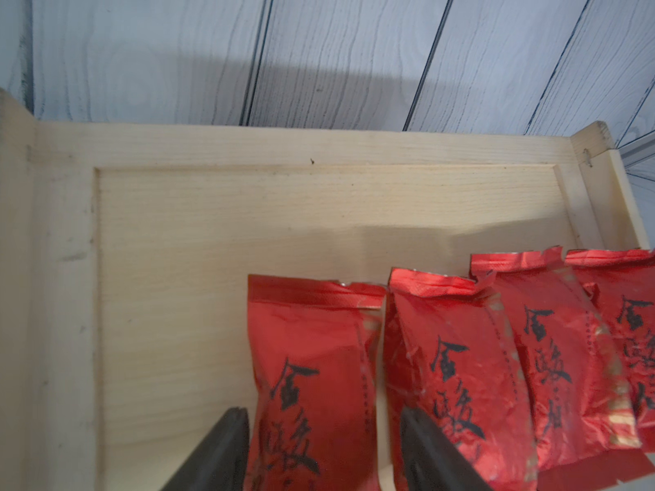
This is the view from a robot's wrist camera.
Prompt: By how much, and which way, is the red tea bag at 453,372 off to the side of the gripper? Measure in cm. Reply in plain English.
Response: To be in line with the red tea bag at 453,372, the fingertips should slide 5.1 cm to the right.

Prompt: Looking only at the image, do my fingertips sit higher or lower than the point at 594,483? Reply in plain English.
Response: In the image, the fingertips appear higher than the point at 594,483.

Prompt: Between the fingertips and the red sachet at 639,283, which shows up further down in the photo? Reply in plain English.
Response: In the photo, the fingertips appear further down.

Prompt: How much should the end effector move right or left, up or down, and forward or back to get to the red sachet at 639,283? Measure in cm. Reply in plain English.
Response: Reaching the red sachet at 639,283 means the fingers travel 16.1 cm to the right, 1.7 cm up and 5.5 cm forward.

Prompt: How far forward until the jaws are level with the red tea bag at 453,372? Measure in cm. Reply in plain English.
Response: Ignoring sideways offset, the red tea bag at 453,372 is ahead of the fingertips along the tool axis by 1.2 cm.

